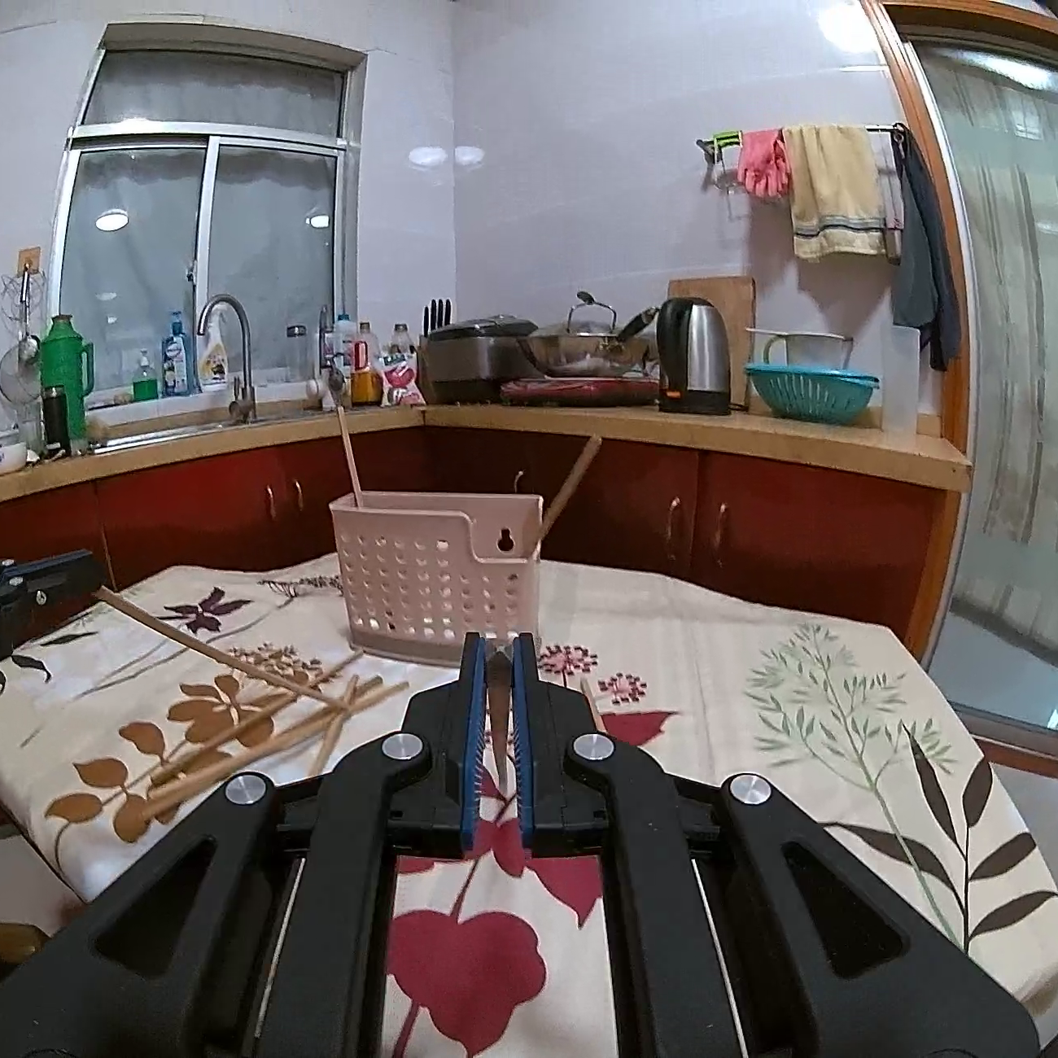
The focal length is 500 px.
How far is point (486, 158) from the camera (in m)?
1.588
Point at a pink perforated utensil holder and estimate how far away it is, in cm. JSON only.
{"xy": [433, 567], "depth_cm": 42.5}
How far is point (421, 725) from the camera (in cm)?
9.0
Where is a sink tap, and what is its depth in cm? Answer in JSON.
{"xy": [243, 387], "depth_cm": 129.8}
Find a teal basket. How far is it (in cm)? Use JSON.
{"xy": [817, 395], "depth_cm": 80.0}
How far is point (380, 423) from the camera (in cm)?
113.8
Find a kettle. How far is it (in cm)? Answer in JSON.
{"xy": [691, 328], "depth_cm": 83.8}
